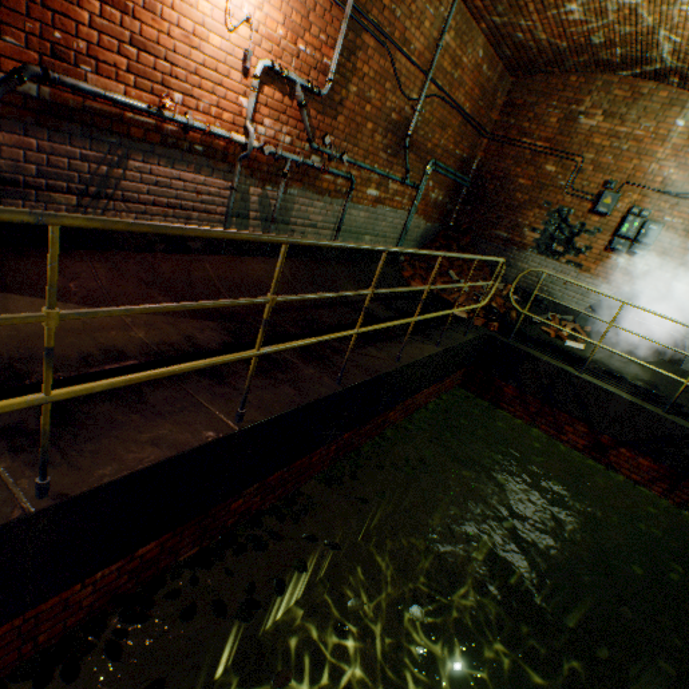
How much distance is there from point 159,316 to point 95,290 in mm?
530

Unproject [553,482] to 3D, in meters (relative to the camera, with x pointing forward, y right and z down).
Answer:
(6.17, 2.96, 1.98)

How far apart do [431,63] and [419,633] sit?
31.0ft

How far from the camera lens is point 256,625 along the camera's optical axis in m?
5.45

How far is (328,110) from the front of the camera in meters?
5.48

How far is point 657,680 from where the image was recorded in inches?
254

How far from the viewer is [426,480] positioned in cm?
903

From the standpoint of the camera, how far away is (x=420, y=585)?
323 inches

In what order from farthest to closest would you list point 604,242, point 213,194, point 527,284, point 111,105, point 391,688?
point 527,284, point 604,242, point 391,688, point 213,194, point 111,105

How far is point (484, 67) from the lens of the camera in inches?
324

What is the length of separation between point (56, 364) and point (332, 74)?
4.43 meters

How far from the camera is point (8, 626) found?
2.09m

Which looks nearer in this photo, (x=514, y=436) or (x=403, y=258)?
(x=514, y=436)

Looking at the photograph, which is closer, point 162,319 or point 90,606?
point 90,606

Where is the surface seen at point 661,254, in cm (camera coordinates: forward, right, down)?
(832, 586, -164)

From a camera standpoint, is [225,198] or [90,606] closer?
[90,606]

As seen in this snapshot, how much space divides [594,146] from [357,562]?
913 centimetres

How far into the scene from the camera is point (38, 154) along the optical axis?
3216 millimetres

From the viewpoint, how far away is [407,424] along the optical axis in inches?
248

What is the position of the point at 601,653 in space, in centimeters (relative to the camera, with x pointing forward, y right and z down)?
(370, 222, 269)

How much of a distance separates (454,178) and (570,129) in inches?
92.1

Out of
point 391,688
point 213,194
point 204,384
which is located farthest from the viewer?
point 391,688

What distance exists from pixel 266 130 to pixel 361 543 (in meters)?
6.98
